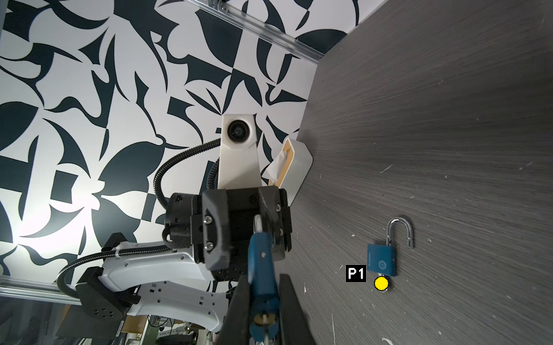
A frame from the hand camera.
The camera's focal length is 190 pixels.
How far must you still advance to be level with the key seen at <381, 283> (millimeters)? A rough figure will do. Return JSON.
{"answer_mm": 104}
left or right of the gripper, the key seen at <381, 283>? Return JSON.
{"answer": "right"}
